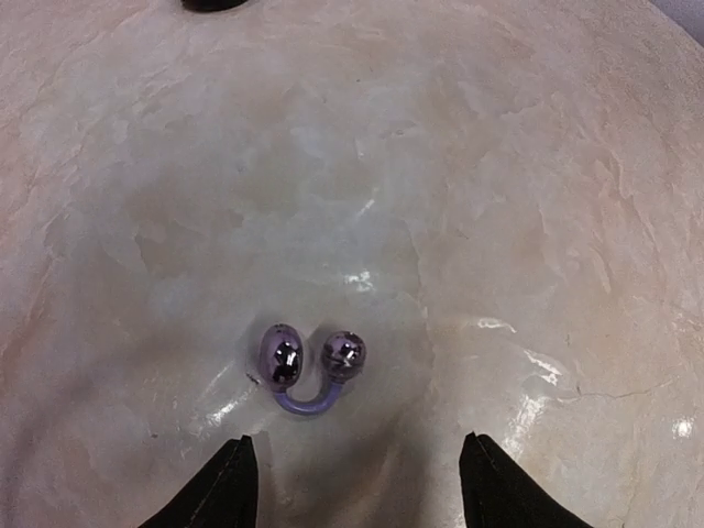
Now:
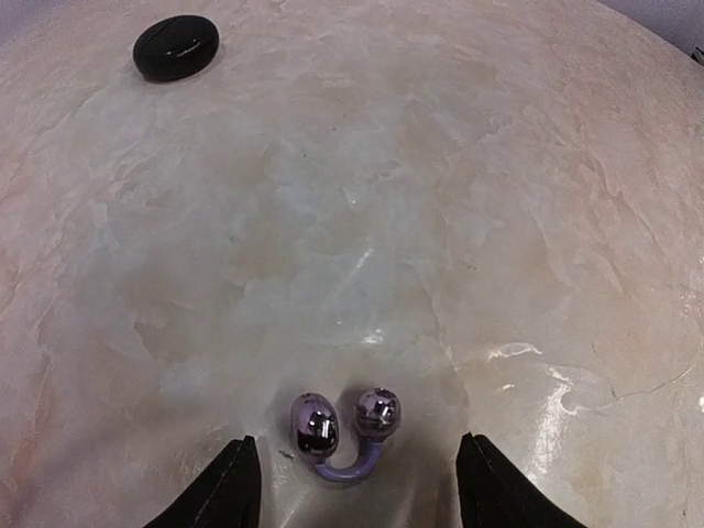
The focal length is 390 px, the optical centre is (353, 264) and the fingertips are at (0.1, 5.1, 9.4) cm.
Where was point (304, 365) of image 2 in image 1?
[284, 298]
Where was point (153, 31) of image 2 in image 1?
out of view
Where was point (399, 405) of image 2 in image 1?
[365, 351]
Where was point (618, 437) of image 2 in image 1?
[573, 433]
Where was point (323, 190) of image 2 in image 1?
[336, 138]
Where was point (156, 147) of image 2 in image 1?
[184, 74]
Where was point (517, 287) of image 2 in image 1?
[505, 265]
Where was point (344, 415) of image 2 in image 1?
[312, 351]
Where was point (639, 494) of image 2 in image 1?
[582, 494]
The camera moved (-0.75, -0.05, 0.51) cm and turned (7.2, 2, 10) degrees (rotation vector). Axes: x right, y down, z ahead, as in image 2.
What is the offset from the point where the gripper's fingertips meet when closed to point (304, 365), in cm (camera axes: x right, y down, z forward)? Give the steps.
Same point in image 1: (284, 298)
Lens distortion: small
With the camera's turn undone = (284, 298) rotated by (-7.2, -2, -10) degrees = (280, 361)
Shift in x = 280 − 304 = -24 px
Pixels from centre = 280 − 353 = -73 px
Depth = (focal length × move right − pixels from centre × move ahead) ÷ shift = (390 × (-0.75) − (-73) × 0.51) ÷ (-24) = (-292.5 − (-37.23)) ÷ (-24) = -255.27 ÷ (-24) = 10.6 cm
Right of the camera = (x − centre x) × depth ÷ focal length = (304 − 353) × 10.6 ÷ 390 = -1.3 cm
Down from the camera = (y − centre y) × depth ÷ focal length = (365 − 264) × 10.6 ÷ 390 = 2.7 cm
Offset = (right, down, depth) − fingertips = (-1.3, 2.7, 10.6) − (0.1, 5.1, 9.4) = (-1.4, -2.4, 1.2) cm
Is that point where the fingertips would close? no
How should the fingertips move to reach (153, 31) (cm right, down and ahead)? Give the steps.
Same point in image 1: out of view, so can't triangulate
Depth by eye ≈ 17.0 cm
Right of the camera ≈ -11.2 cm
Down from the camera ≈ -13.0 cm
Offset = (right, down, depth) − fingertips = (-11.2, -13.0, 17.0) − (0.1, 5.1, 9.4) = (-11.3, -18.1, 7.6) cm
Is that point where the fingertips would close? no
